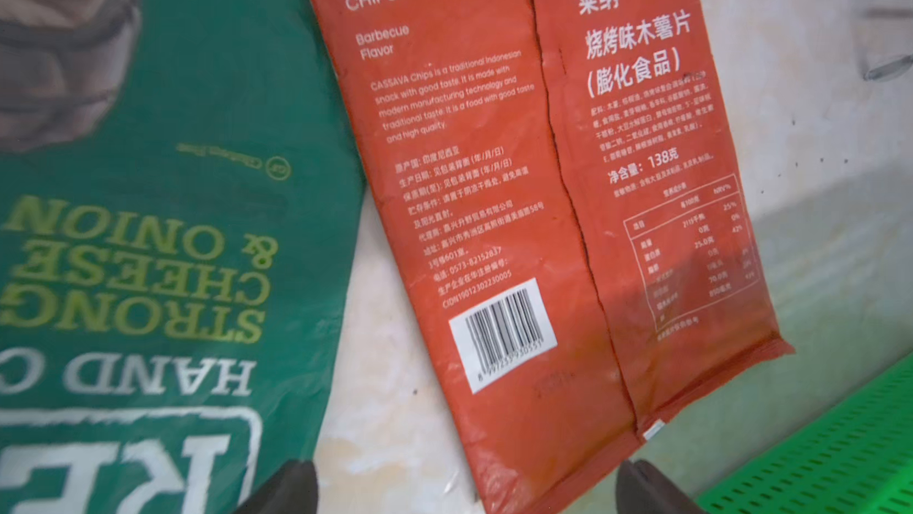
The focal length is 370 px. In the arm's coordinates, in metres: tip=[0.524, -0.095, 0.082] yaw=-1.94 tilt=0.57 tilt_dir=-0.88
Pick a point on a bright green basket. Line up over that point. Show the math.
Bright green basket: pixel (856, 495)
Where the gripper would land: (410, 390)
Offset right in the image ≈ 0.179 m
Offset up in the image ≈ -0.042 m
Image right, in the arm's axes = (cos(yaw), sin(yaw)) = (cos(-1.94), sin(-1.94)) = (-0.361, -0.933)
Image up, in the arm's axes = (-sin(yaw), cos(yaw)) = (0.933, -0.361)
Move = offset right × image right + offset up × image up = 0.179 × (-0.361, -0.933) + (-0.042) × (0.933, -0.361) = (-0.104, -0.152) m
Goal = tip + move = (0.524, -0.095) + (-0.104, -0.152) = (0.420, -0.247) m
Length of the move = √((-0.104)² + (-0.152)²) = 0.184 m
Lined up already (within 0.02 m)? 0.184 ≥ 0.02, so no
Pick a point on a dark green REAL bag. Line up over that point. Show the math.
Dark green REAL bag: pixel (140, 174)
Where the gripper would land: (410, 390)
Offset right in the image ≈ -0.091 m
Offset up in the image ≈ 0.078 m
Image right, in the arm's axes = (cos(yaw), sin(yaw)) = (cos(-1.94), sin(-1.94)) = (-0.361, -0.933)
Image up, in the arm's axes = (-sin(yaw), cos(yaw)) = (0.933, -0.361)
Move = offset right × image right + offset up × image up = -0.091 × (-0.361, -0.933) + 0.078 × (0.933, -0.361) = (0.106, 0.057) m
Goal = tip + move = (0.524, -0.095) + (0.106, 0.057) = (0.630, -0.038) m
Length of the move = √(0.106² + 0.057²) = 0.120 m
Lined up already (within 0.02 m)? 0.120 ≥ 0.02, so no
